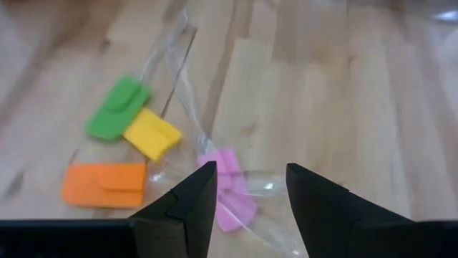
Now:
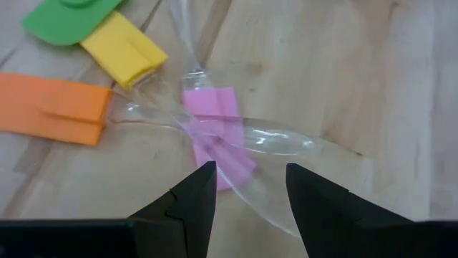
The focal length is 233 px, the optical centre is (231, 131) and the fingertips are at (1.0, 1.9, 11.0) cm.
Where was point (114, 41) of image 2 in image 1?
[145, 129]
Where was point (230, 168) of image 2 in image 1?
[239, 211]
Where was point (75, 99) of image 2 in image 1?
[123, 176]
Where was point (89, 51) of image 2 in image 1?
[129, 139]
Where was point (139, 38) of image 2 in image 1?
[161, 124]
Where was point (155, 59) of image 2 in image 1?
[174, 138]
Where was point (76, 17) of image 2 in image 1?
[119, 117]
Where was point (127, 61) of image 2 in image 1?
[155, 142]
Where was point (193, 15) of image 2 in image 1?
[197, 99]
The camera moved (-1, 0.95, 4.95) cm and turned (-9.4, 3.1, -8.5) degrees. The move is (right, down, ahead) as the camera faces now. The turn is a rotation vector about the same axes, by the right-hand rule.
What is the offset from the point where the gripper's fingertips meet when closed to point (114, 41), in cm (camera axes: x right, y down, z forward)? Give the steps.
In image 1: (145, 129)
Lens distortion: small
Corrected for the turn = (145, 129) rotated by (9.4, -3.1, 8.5) degrees = (133, 76)
Shift in y = 76 - 41 = 35 px
Pixels from centre = 76 - 131 = -55 px
Depth = (focal length · move down - pixels from centre · move ahead) / shift = (233 · 0.95 - (-55) · 4.95) / 35 = (221.35 - (-272.25)) / 35 = 493.6 / 35 = 14.1 cm
Right of the camera = (x - centre x) · depth / focal length = (114 - 231) · 14.1 / 233 = -7.1 cm
Down from the camera = (y - centre y) · depth / focal length = (41 - 131) · 14.1 / 233 = -5.4 cm
From the fingertips = (right, down, depth) - fingertips = (-7.1, -5.4, 14.1) - (1.0, 1.9, 11.0) = (-8.1, -7.3, 3.1) cm
Between the fingers? no
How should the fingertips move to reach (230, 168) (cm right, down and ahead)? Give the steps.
In image 1: (239, 211)
Lens distortion: small
Corrected for the turn = (239, 211) rotated by (9.4, -3.1, 8.5) degrees = (218, 170)
Shift in x = 218 - 230 = -12 px
Pixels from centre = 218 - 231 = -13 px
Depth = (focal length · move right - pixels from centre · move ahead) / shift = (233 · (-1) - (-13) · 4.95) / (-12) = (-233 - (-64.35)) / (-12) = -168.65 / (-12) = 14.1 cm
Right of the camera = (x - centre x) · depth / focal length = (230 - 231) · 14.1 / 233 = -0.1 cm
Down from the camera = (y - centre y) · depth / focal length = (168 - 131) · 14.1 / 233 = 2.2 cm
From the fingertips = (right, down, depth) - fingertips = (-0.1, 2.2, 14.1) - (1.0, 1.9, 11.0) = (-1.1, 0.3, 3.1) cm
Between the fingers? no
